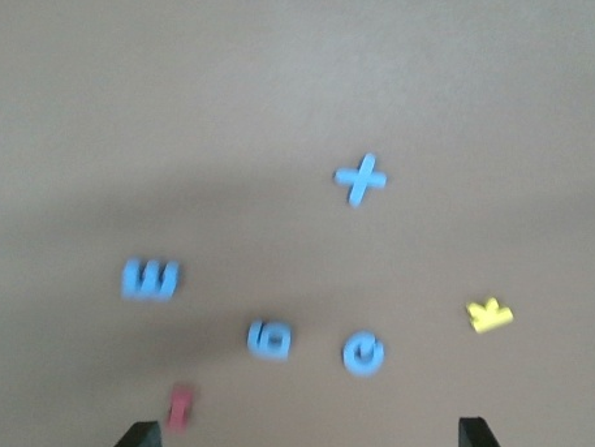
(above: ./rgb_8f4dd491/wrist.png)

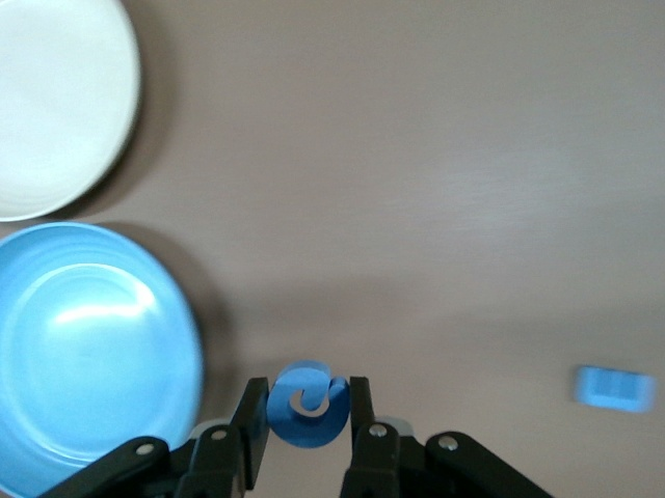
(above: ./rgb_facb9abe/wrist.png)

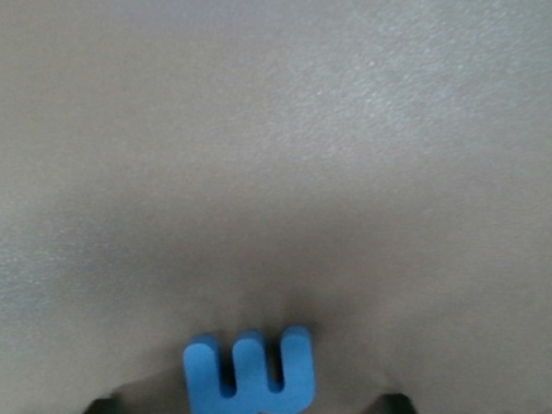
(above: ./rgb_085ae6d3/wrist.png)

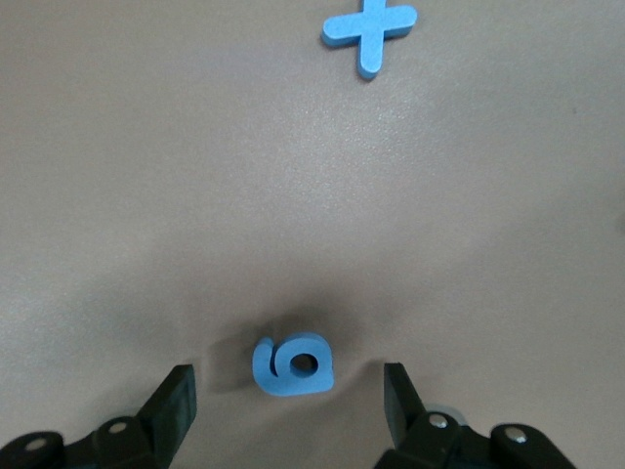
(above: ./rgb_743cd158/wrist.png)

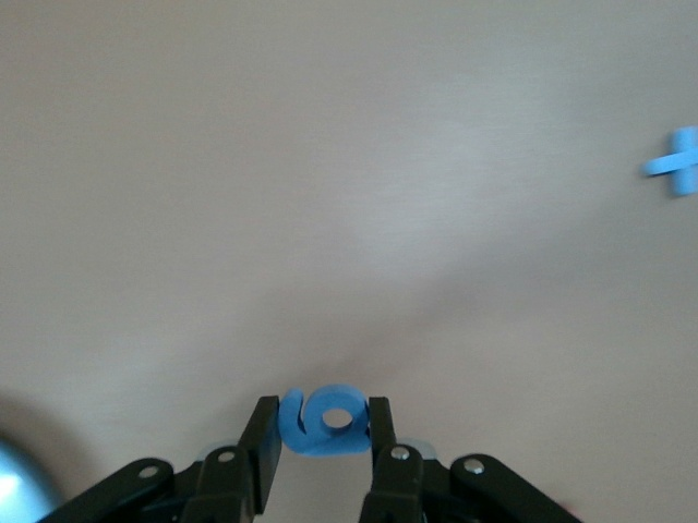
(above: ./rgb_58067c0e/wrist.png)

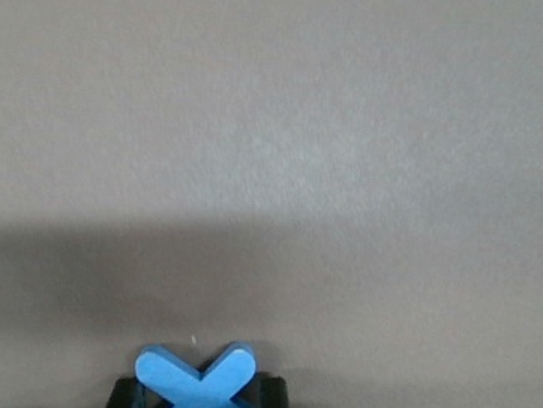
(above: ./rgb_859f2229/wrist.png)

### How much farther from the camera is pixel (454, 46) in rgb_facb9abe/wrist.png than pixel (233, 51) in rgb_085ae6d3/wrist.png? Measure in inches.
5.3 in

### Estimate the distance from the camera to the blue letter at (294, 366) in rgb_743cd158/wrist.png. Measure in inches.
6.2 in

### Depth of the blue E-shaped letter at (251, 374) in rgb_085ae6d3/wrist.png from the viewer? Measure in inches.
5.2 in

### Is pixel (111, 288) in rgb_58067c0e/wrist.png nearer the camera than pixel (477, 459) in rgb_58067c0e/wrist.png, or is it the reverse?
Pixel (477, 459) in rgb_58067c0e/wrist.png

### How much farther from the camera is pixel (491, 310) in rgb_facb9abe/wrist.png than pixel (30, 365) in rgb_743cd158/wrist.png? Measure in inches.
4.5 in

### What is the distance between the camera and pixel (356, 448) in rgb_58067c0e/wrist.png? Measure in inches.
5.8 in

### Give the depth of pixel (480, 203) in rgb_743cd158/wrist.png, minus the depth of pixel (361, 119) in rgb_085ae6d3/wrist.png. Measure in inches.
0.9 in

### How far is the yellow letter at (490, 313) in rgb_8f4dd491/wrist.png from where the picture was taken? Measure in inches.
15.1 in

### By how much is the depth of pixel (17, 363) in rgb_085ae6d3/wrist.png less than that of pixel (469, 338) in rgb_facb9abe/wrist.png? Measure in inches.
4.8 in

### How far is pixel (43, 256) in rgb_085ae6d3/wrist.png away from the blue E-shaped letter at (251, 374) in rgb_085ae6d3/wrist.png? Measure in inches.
2.7 in

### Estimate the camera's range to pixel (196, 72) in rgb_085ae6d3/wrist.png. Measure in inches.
5.4 in

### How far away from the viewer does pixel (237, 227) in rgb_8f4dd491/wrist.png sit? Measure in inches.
14.6 in

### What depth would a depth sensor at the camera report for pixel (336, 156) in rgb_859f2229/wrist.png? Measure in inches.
6.4 in

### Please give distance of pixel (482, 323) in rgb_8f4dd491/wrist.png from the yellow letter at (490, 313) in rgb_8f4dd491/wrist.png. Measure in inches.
0.4 in

